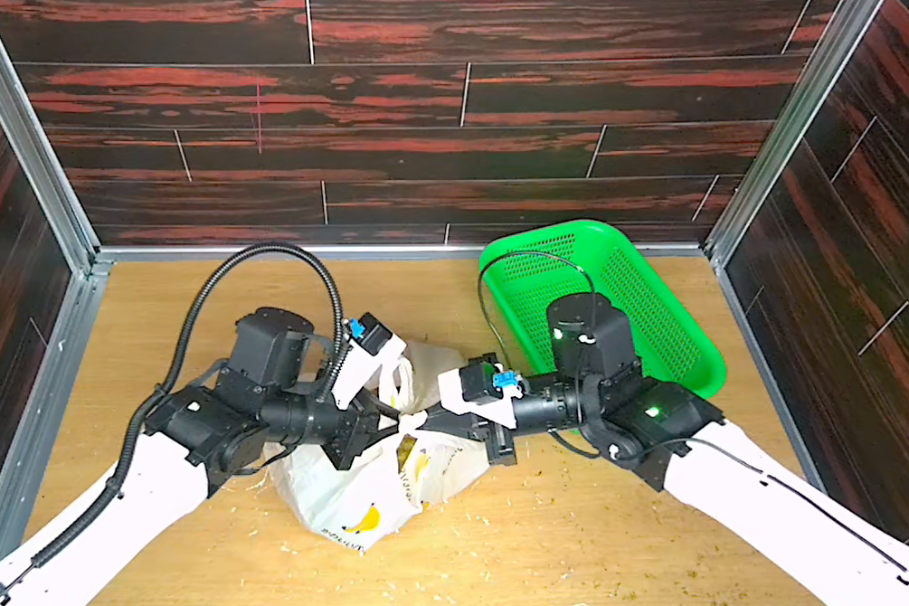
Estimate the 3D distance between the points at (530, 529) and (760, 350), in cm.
56.2
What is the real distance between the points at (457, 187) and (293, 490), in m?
0.612
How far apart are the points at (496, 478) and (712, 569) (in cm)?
29.7
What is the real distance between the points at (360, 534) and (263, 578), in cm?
17.8
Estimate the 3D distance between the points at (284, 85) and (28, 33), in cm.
35.6
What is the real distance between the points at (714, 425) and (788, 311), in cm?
65.7
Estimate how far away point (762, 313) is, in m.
1.141
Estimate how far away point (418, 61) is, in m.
0.954
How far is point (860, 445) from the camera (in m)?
0.915
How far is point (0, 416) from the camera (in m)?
0.994
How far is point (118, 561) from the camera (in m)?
0.479
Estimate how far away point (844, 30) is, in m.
0.905
